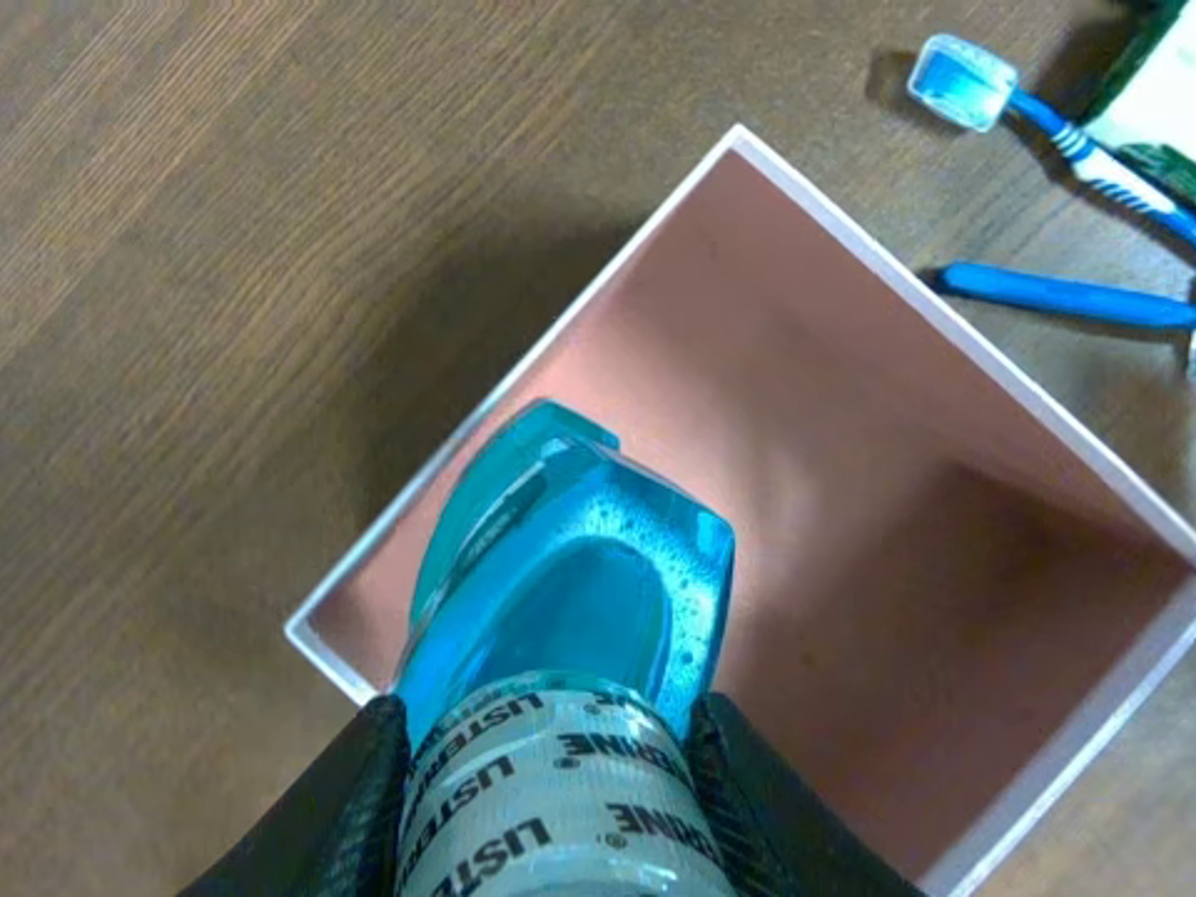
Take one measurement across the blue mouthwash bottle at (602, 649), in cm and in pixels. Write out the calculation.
True span: about 4.0 cm
Edges: (407, 648), (716, 650)
Span in the image = sqrt((716 - 407)^2 + (650 - 648)^2) = 309 px
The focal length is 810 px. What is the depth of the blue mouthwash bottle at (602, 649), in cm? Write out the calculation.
Distance from the camera = focal length * true span / span in the image = 810 * 4.0 / 309 = 10.5 cm
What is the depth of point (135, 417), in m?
0.318
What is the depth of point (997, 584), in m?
0.308
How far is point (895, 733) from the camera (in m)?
0.301
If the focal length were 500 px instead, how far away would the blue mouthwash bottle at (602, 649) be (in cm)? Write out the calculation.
Distance from the camera = focal length * true span / span in the image = 500 * 4.0 / 309 = 6.5 cm
